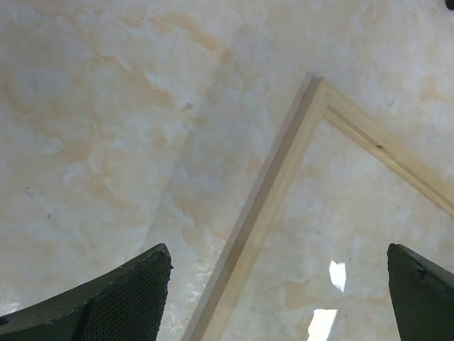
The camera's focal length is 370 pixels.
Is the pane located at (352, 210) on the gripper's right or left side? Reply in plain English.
I'd say right.
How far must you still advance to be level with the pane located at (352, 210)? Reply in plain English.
Roughly 0.144 metres ahead of the tips.
